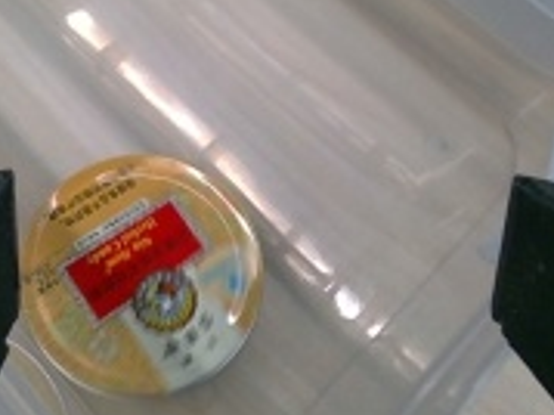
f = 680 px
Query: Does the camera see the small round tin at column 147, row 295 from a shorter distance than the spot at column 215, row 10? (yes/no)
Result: yes
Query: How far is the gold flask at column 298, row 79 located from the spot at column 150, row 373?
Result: The camera can't see the gold flask from here.
